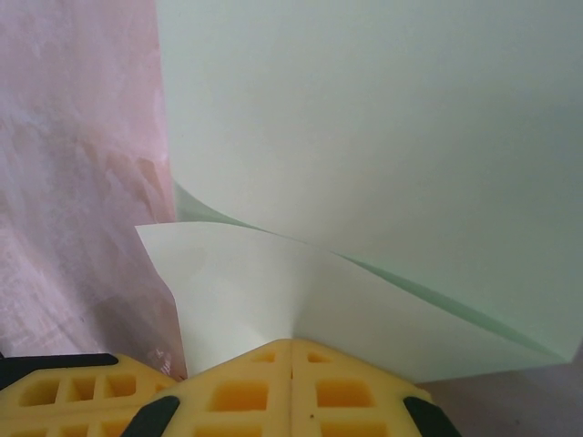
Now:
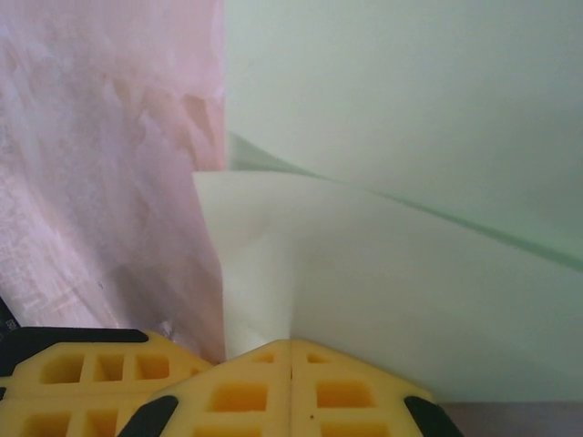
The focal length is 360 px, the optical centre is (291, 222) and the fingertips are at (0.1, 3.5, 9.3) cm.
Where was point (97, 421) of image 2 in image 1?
[69, 434]
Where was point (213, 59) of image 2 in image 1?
[157, 132]
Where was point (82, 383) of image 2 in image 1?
[57, 404]
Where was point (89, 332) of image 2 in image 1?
[63, 359]
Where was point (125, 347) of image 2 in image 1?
[96, 370]
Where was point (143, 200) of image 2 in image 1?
[113, 243]
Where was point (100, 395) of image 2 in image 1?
[73, 413]
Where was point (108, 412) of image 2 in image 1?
[80, 427]
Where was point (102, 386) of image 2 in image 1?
[75, 405]
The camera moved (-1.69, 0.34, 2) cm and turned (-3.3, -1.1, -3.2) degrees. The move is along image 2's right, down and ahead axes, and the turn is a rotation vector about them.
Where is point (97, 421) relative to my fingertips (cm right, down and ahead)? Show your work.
Same point in image 1: (69, 434)
Lens distortion: small
With the camera's turn undone = (69, 434) rotated by (3.3, 1.1, 3.2) degrees = (75, 393)
Parallax in y = 393 - 421 = -28 px
Pixels from centre = 393 - 222 = 171 px
Depth = (focal length * move down - pixels from centre * move ahead) / parallax = (360 * 0.34 - 171 * 2) / (-28) = (122.4 - 342) / (-28) = -219.6 / (-28) = 7.8 cm
Right of the camera = (x - centre x) * depth / focal length = (97 - 291) * 7.8 / 360 = -4.2 cm
Down from the camera = (y - centre y) * depth / focal length = (421 - 222) * 7.8 / 360 = 4.3 cm
From the fingertips = (right, down, depth) - fingertips = (-4.2, 4.3, 7.8) - (0.1, 3.5, 9.3) = (-4.3, 0.8, -1.5) cm
Between the fingers? maybe
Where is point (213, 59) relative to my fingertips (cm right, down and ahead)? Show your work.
Same point in image 1: (157, 132)
Lens distortion: small
With the camera's turn undone = (157, 132) rotated by (3.3, 1.1, 3.2) degrees = (168, 103)
Parallax in x = 168 - 213 = -45 px
Pixels from centre = 168 - 291 = -123 px
Depth = (focal length * move right - pixels from centre * move ahead) / parallax = (360 * (-1.69) - (-123) * 2) / (-45) = (-608.4 - (-246)) / (-45) = -362.4 / (-45) = 8.1 cm
Right of the camera = (x - centre x) * depth / focal length = (213 - 291) * 8.1 / 360 = -1.8 cm
Down from the camera = (y - centre y) * depth / focal length = (59 - 222) * 8.1 / 360 = -3.7 cm
From the fingertips = (right, down, depth) - fingertips = (-1.8, -3.7, 8.1) - (0.1, 3.5, 9.3) = (-1.9, -7.2, -1.2) cm
Between the fingers? no
